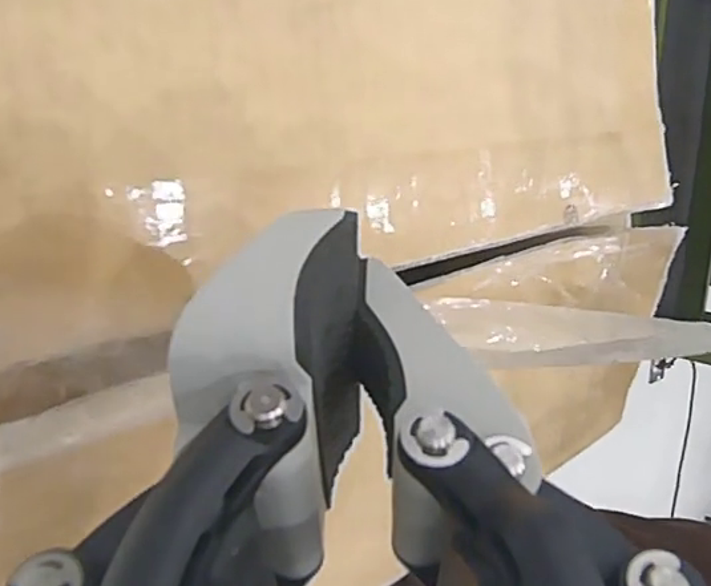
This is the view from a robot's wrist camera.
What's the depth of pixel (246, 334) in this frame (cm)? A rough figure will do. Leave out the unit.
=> 10
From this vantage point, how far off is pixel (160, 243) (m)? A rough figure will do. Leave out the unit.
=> 0.15
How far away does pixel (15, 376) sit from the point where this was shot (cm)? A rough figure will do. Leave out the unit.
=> 13
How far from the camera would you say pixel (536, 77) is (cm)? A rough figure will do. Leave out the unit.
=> 23
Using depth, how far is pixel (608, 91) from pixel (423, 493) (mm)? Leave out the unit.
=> 238
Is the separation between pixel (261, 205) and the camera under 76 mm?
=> No
